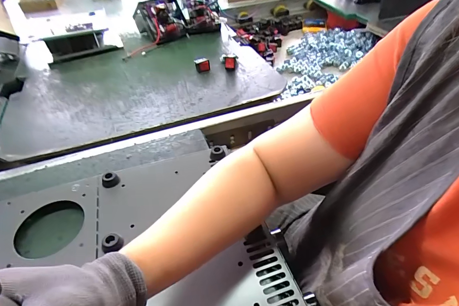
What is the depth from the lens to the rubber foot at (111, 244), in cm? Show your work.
Edge pixels: (101, 243), (124, 243)
Real size parallel to the image plane ≈ 2.7 cm
Size in the image = 124 − 101 = 23 px
Focal length ≈ 290 px
Distance = focal length × real size ÷ size in the image = 290 × 2.7 ÷ 23 = 34.0 cm
